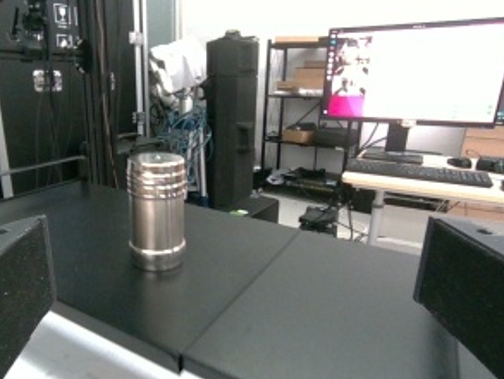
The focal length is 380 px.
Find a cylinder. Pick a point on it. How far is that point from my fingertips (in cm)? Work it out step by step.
Where the fingertips would meet: pixel (228, 227), depth ≈ 11.2 cm
Cylinder: pixel (155, 169), depth ≈ 24.7 cm
Ahead = object depth − fingertip depth = 24.7 − 11.2 = 13.5 cm
Right of the fingertips ≈ -3.7 cm
Down from the fingertips ≈ -3.0 cm
Straight-line distance = √(ahead² + right² + down²) = √(13.5² + (-3.7)² + (-3.0)²) = 14.3 cm
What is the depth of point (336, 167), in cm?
312.1
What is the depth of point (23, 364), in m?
0.380
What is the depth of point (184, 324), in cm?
21.4
